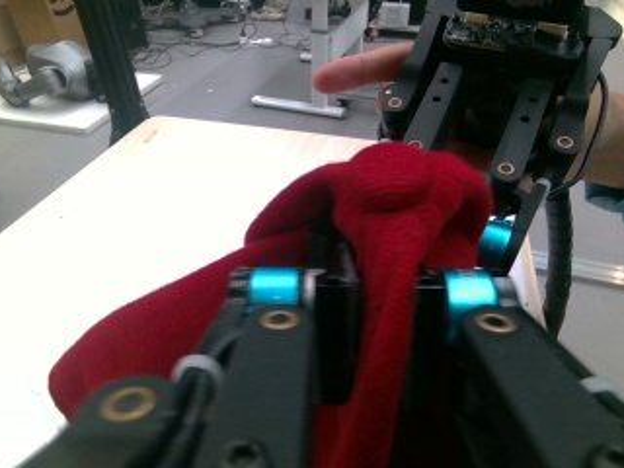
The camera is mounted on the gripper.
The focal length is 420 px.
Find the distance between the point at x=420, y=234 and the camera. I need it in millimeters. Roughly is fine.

86

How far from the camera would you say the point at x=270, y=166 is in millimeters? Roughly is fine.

574

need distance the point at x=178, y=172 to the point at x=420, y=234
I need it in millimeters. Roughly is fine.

522

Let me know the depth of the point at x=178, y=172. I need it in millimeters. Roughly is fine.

562

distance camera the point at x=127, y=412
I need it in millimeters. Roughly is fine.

55

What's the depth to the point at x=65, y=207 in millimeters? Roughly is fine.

504

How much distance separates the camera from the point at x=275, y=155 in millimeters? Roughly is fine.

599

